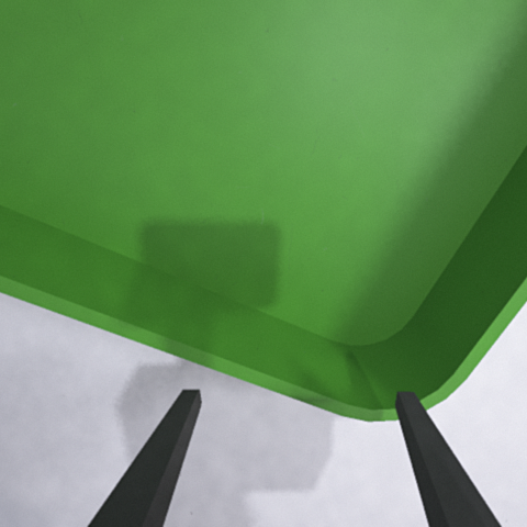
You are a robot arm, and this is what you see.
Laterally, pixel (91, 54) lies away from the gripper tips by 0.078 metres to the left.
In this image, pixel (62, 497) sits on the gripper's left.
In this camera frame, the fingers aim at pixel (91, 54) once they move up.
To face pixel (62, 497) head-on, the arm should shift in its camera frame down.
Looking down the gripper's axis, the fingertips are behind pixel (91, 54) by 0.065 metres.
From the viewpoint of this photo, pixel (62, 497) is 0.203 metres away.
